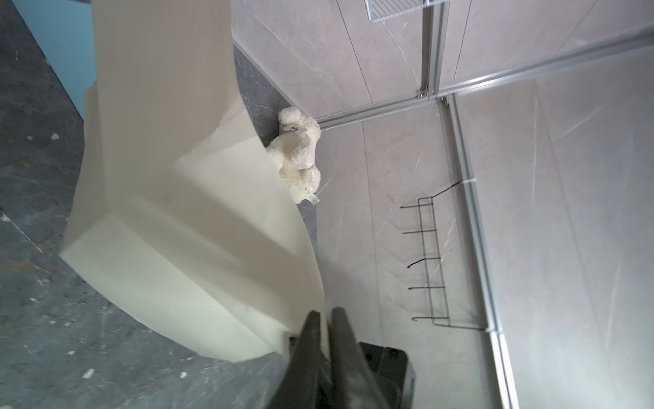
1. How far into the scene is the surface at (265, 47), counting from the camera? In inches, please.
21.3 in
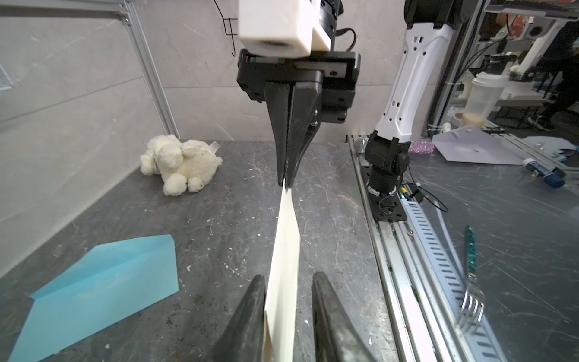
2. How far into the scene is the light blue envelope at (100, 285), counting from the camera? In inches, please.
14.3 in
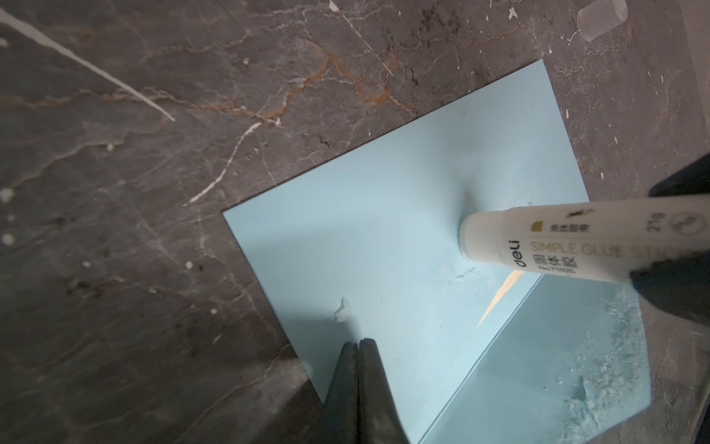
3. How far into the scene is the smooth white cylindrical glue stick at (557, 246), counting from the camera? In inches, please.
3.6 in
